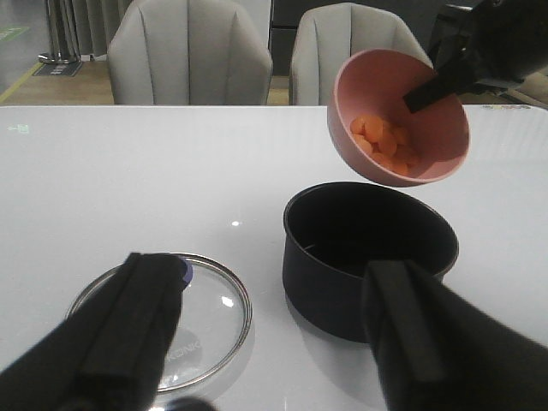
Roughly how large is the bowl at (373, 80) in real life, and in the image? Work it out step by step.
Real size ≈ 13.0 cm
Opposite edges: (331, 100), (468, 141)
Size in pixels = √((468 - 331)² + (141 - 100)²) = 143 px
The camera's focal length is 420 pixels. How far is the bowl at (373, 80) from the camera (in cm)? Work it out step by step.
Depth = focal length × real size / size in pixels = 420 × 13.0 / 143 = 38.2 cm
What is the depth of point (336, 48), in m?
1.370
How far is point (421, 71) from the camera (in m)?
0.392
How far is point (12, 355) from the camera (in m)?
0.363
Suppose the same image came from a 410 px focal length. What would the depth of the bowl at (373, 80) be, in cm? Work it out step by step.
Depth = focal length × real size / size in pixels = 410 × 13.0 / 143 = 37.3 cm
